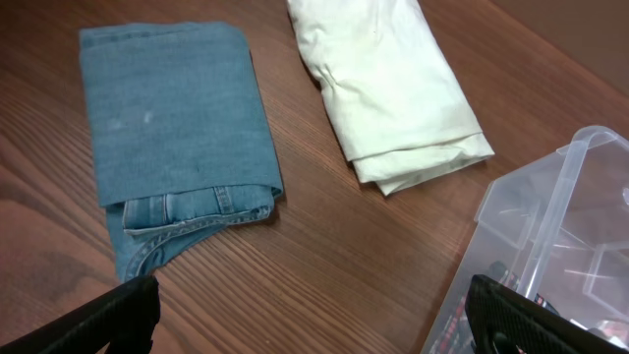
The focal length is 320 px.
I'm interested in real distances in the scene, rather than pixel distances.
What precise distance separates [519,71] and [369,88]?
10.67 inches

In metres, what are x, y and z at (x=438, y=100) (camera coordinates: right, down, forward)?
(0.149, -0.093, 0.382)

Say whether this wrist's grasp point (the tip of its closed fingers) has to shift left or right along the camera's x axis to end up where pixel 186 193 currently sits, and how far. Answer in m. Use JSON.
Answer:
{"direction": "left", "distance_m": 0.121}

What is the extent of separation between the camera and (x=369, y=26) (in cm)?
38.9

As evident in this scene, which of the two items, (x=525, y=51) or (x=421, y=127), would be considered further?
(x=525, y=51)

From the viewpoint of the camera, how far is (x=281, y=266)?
351mm

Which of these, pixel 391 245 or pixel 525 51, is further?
pixel 525 51

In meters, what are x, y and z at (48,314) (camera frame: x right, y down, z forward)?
(-0.257, 0.132, 0.305)

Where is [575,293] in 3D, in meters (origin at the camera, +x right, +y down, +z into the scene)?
(0.330, 0.147, 0.400)

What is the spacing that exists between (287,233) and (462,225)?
22.0 cm

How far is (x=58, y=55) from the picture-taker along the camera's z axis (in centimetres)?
36.1

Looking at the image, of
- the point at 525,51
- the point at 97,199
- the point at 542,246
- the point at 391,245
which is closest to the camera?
the point at 542,246

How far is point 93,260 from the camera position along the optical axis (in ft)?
1.054

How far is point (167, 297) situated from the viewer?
32.5cm

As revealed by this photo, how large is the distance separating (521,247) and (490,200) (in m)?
0.111

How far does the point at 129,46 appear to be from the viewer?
1.106 feet

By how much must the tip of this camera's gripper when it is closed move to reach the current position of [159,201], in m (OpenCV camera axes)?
(-0.144, -0.012, 0.202)

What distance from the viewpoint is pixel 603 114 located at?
483mm

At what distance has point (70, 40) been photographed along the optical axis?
36.7cm

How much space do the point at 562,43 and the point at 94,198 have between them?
0.690 m

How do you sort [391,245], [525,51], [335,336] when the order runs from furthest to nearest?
[525,51] → [391,245] → [335,336]

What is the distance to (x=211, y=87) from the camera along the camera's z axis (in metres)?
0.340

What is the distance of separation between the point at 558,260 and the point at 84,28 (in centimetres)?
65.3

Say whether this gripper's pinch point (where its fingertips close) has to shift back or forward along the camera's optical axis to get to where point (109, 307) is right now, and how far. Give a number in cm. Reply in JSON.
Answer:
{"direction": "back", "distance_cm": 2.2}

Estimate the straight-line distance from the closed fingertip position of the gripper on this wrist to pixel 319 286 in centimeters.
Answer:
27.2

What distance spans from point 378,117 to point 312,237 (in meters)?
0.157

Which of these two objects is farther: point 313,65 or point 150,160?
point 313,65
